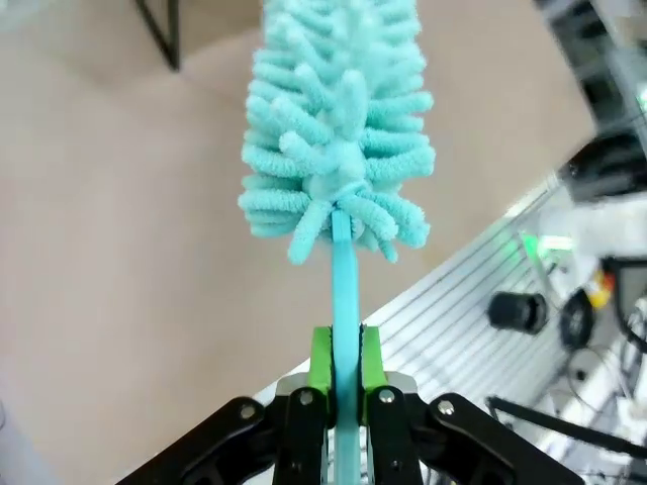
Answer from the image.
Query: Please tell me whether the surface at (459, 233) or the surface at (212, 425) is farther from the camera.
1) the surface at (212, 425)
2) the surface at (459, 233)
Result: 2) the surface at (459, 233)
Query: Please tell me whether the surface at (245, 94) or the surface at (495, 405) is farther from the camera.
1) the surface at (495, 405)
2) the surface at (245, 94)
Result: 1) the surface at (495, 405)
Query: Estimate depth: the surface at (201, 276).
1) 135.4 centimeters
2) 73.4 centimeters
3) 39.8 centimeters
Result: 3) 39.8 centimeters
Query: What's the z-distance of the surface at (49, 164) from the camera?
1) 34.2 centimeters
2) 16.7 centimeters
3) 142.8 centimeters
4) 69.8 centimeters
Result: 1) 34.2 centimeters
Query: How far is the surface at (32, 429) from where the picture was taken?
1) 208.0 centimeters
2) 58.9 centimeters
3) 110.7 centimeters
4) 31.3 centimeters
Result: 4) 31.3 centimeters
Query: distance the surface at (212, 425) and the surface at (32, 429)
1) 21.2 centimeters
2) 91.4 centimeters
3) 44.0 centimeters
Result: 3) 44.0 centimeters
